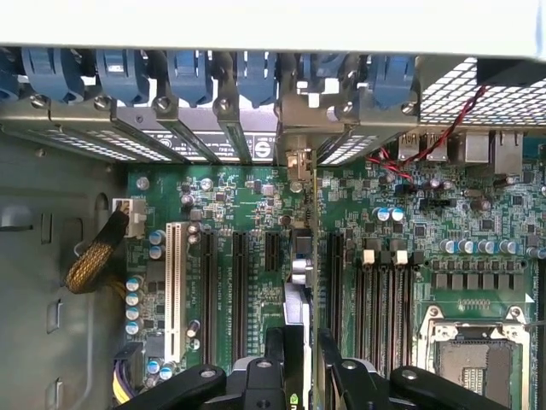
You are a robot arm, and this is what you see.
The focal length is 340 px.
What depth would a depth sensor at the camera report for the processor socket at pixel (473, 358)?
~22.1 cm

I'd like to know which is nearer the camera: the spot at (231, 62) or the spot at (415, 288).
The spot at (231, 62)

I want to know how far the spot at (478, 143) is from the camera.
~19.5 cm

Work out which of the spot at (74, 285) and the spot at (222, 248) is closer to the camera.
The spot at (74, 285)

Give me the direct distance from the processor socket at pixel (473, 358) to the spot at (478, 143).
~14.1 cm

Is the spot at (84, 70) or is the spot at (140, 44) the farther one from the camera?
The spot at (84, 70)

